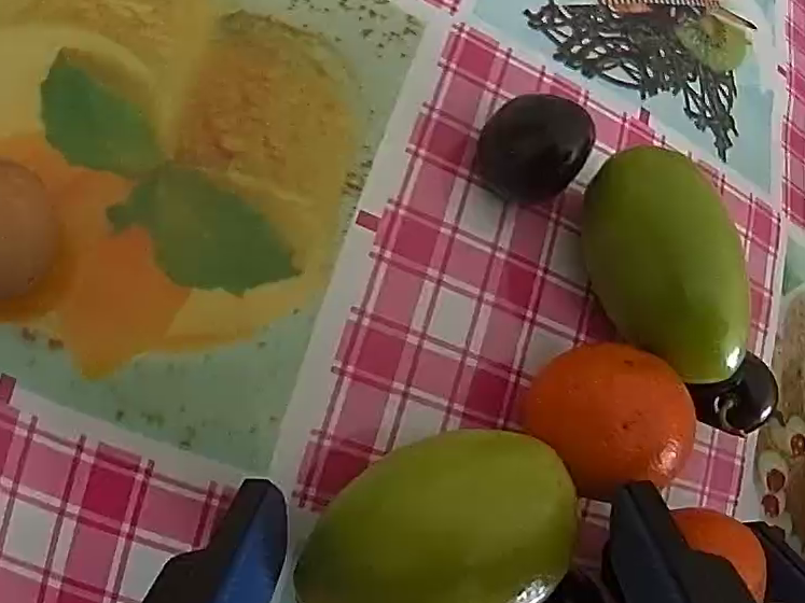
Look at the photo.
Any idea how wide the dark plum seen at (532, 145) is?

I'd say 2.3 centimetres.

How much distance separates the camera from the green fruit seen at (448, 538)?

10.5 centimetres or so.

